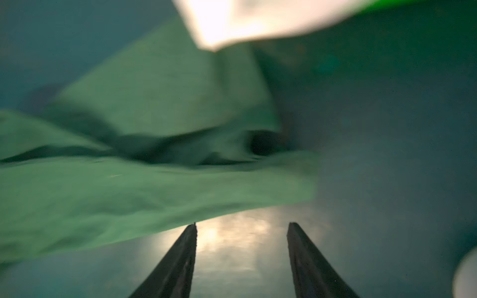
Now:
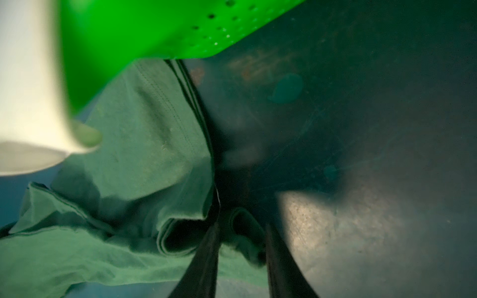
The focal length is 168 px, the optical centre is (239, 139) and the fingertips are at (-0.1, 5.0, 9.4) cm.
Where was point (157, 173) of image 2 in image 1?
[204, 112]
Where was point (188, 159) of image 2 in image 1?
[242, 102]
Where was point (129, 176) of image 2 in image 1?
[167, 113]
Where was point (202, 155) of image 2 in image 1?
[259, 99]
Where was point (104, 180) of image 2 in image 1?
[128, 118]
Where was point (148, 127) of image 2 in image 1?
[208, 69]
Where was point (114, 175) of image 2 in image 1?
[146, 112]
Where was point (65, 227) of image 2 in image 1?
[76, 157]
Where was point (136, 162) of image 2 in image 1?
[181, 99]
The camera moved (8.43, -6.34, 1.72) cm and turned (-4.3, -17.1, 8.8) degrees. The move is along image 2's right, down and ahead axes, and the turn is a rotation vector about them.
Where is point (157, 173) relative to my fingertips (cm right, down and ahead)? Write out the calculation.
Match in image 1: (204, 112)
Lens distortion: small
Without the rotation = (204, 112) rotated by (4.3, 17.1, -8.8) degrees = (250, 101)
Shift in x = 250 - 157 = 93 px
Pixels from centre = 250 - 239 = 11 px
Depth = (focal length · move right - pixels from centre · move ahead) / shift = (168 · 8.43 - 11 · 1.72) / 93 = (1416.24 - 18.92) / 93 = 1397.32 / 93 = 15.0 cm
Right of the camera ≈ -7.4 cm
Down from the camera ≈ 2.8 cm
From the fingertips = (right, down, depth) - fingertips = (-7.4, 2.8, 15.0) - (-0.1, 5.0, 9.4) = (-7.3, -2.2, 5.6) cm
Between the fingers? no
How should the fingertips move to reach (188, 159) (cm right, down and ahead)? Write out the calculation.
Match in image 1: (242, 102)
Lens distortion: small
Without the rotation = (242, 102) rotated by (4.3, 17.1, -8.8) degrees = (287, 82)
Shift in x = 287 - 188 = 99 px
Pixels from centre = 287 - 239 = 48 px
Depth = (focal length · move right - pixels from centre · move ahead) / shift = (168 · 8.43 - 48 · 1.72) / 99 = (1416.24 - 82.56) / 99 = 1333.68 / 99 = 13.5 cm
Right of the camera = (x - centre x) · depth / focal length = (188 - 239) · 13.5 / 168 = -4.1 cm
Down from the camera = (y - centre y) · depth / focal length = (159 - 139) · 13.5 / 168 = 1.6 cm
From the fingertips = (right, down, depth) - fingertips = (-4.1, 1.6, 13.5) - (-0.1, 5.0, 9.4) = (-4.0, -3.4, 4.1) cm
Between the fingers? no
